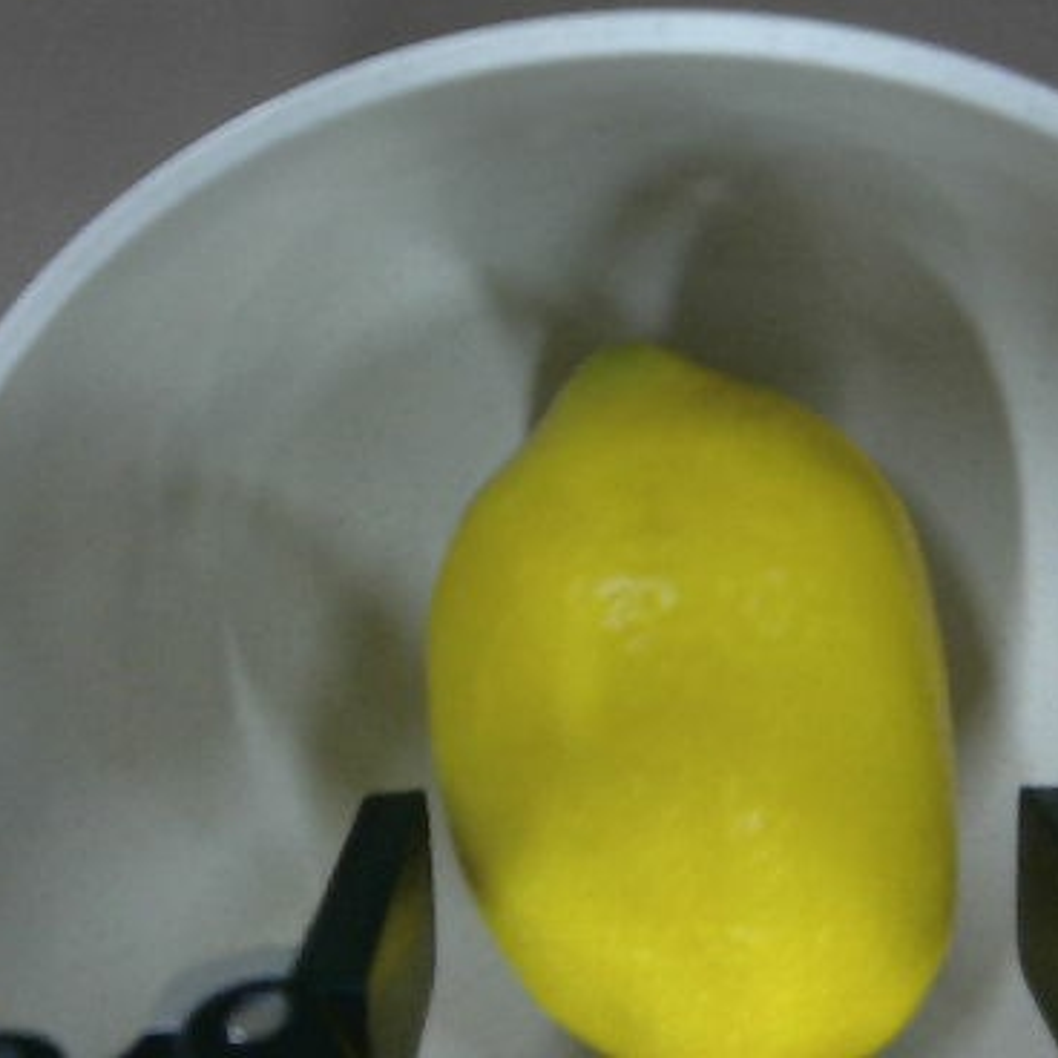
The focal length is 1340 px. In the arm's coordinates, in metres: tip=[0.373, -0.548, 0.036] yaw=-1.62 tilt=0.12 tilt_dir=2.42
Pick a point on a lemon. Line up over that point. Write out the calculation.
Lemon: pixel (688, 714)
Spot straight below the gripper: (719, 849)
Gap right in the picture ≈ -0.003 m
Gap up in the picture ≈ 0.028 m
Picture right, in the arm's axes = (cos(yaw), sin(yaw)) = (cos(-1.62), sin(-1.62)) = (-0.049, -0.999)
Picture up, in the arm's axes = (-sin(yaw), cos(yaw)) = (0.999, -0.049)
Move = gap right × picture right + gap up × picture up = -0.003 × (-0.049, -0.999) + 0.028 × (0.999, -0.049) = (0.028, 0.002) m
Target = tip + move = (0.373, -0.548) + (0.028, 0.002) = (0.401, -0.546) m
Distance to move = √(0.028² + 0.002²) = 0.028 m
Already lined up (within 0.02 m)? 0.028 ≥ 0.02, so no
